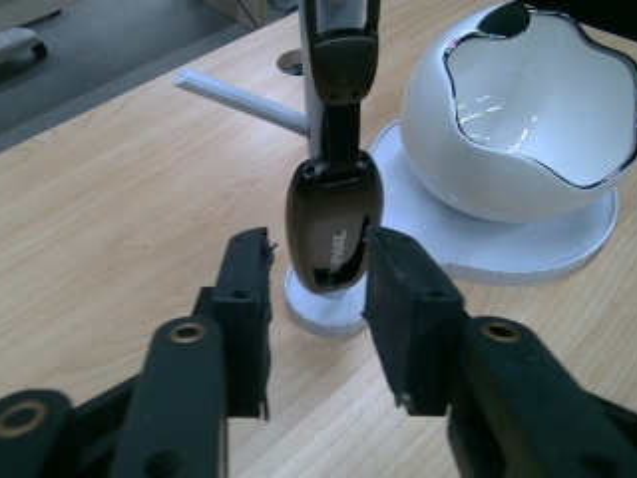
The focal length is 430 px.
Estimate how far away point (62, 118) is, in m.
1.357
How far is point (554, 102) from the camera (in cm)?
28.4
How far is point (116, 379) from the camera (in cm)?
25.4
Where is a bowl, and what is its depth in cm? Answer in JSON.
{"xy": [524, 94], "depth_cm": 29.2}
